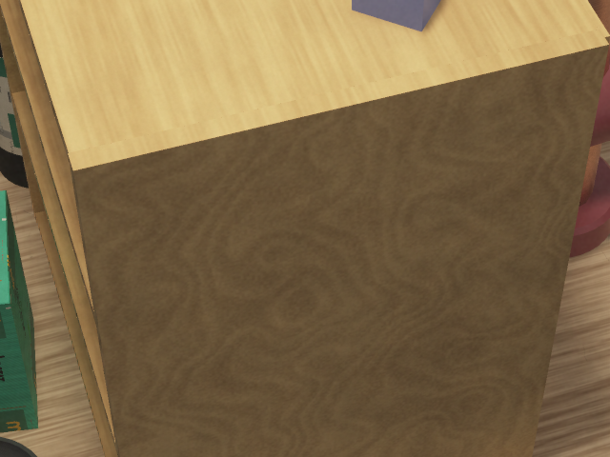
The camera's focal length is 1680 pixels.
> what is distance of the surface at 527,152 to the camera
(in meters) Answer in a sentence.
Looking through the camera, the surface at 527,152 is about 0.934 m away.
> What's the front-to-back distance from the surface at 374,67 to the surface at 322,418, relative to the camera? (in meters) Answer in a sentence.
In this image, the surface at 322,418 is behind the surface at 374,67 by roughly 0.195 m.
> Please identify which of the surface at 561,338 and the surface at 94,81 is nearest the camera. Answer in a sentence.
Between the surface at 561,338 and the surface at 94,81, the one more in the foreground is the surface at 94,81.
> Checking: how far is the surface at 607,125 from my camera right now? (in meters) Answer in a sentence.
In this image, the depth of the surface at 607,125 is roughly 1.245 m.
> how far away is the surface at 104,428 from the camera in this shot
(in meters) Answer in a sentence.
The camera is separated from the surface at 104,428 by 1.222 m.
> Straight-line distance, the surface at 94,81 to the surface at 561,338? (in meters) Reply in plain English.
Straight-line distance, the surface at 94,81 to the surface at 561,338: 0.542 m.
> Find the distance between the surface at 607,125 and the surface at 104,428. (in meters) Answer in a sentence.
The segment joining the surface at 607,125 and the surface at 104,428 has a length of 0.432 m.
